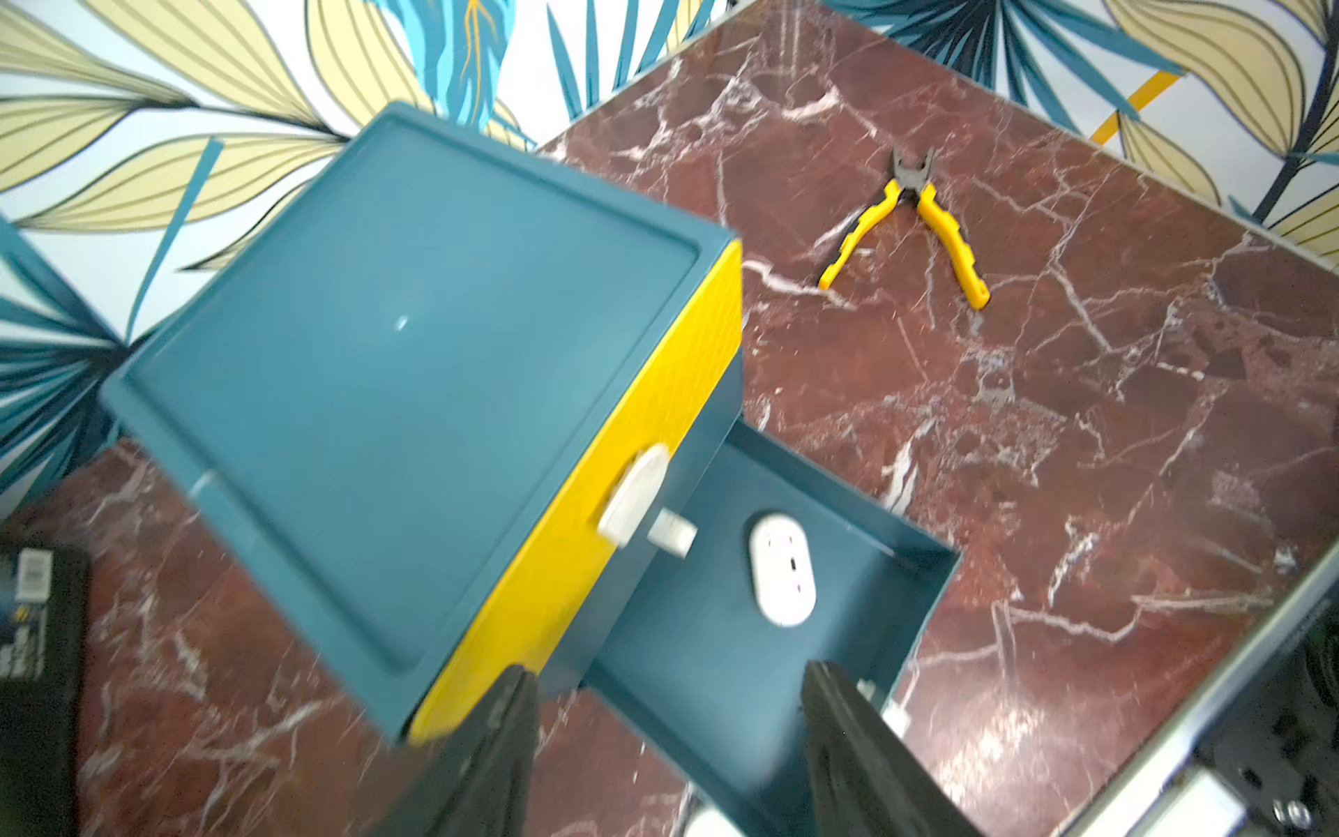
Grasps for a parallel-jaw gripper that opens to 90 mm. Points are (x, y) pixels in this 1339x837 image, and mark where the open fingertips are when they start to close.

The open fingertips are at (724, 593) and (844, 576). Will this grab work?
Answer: Yes

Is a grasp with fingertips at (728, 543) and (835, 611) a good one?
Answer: Yes

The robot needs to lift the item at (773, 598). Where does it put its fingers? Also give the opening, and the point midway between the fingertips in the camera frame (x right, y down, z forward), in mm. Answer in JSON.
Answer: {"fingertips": [[738, 576], [824, 566]], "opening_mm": 61, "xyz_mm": [80, 103, 335]}

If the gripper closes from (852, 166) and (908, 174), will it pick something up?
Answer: No

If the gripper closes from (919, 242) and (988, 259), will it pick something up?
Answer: Yes

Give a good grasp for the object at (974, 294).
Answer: [[907, 229], [968, 229]]

